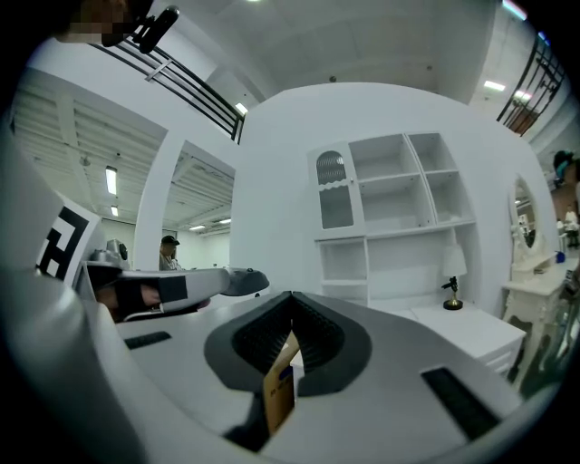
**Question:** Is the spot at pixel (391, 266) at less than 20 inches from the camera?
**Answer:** no

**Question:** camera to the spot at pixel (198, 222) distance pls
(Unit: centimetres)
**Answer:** The spot at pixel (198, 222) sits about 460.1 centimetres away.

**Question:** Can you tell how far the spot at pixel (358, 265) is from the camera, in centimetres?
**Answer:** Maybe 87.5 centimetres.

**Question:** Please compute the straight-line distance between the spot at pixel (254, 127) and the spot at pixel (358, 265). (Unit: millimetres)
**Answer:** It comes to 2224 millimetres.

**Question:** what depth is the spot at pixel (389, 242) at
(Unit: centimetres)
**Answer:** The spot at pixel (389, 242) sits about 80.8 centimetres away.

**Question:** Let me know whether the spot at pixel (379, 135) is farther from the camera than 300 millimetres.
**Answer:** yes

